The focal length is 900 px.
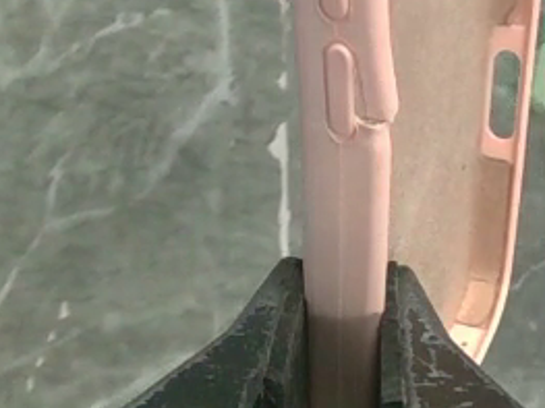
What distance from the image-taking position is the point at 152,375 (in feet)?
1.21

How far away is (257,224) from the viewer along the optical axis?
1.376 ft

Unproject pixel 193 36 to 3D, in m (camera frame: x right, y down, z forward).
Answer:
(-0.036, -0.081, 0.436)

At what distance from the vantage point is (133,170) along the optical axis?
395 mm

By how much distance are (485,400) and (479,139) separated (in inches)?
3.68

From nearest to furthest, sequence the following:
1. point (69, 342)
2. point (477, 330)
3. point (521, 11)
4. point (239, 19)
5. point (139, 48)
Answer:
point (521, 11)
point (477, 330)
point (69, 342)
point (139, 48)
point (239, 19)

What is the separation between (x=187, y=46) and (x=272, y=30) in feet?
0.18

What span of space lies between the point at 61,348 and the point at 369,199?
0.27 metres

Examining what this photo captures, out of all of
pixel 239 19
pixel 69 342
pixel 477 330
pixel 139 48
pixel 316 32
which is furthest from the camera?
pixel 239 19

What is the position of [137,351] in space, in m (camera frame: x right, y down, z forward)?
(-0.052, 0.058, 0.370)

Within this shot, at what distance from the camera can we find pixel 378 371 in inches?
4.80

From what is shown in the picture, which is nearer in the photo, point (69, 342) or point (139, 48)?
point (69, 342)

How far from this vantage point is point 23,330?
34.9 centimetres

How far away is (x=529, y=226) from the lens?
0.52 metres

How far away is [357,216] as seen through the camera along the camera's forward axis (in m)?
0.11

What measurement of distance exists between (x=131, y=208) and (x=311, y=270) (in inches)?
11.02

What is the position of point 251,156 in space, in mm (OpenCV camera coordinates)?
(-8, -23, 431)

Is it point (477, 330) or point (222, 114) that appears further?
point (222, 114)

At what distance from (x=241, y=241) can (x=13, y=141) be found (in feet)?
0.35

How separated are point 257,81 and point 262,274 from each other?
9.9cm

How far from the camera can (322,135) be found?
106mm

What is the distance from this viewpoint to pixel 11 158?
369mm

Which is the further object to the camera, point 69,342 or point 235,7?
point 235,7
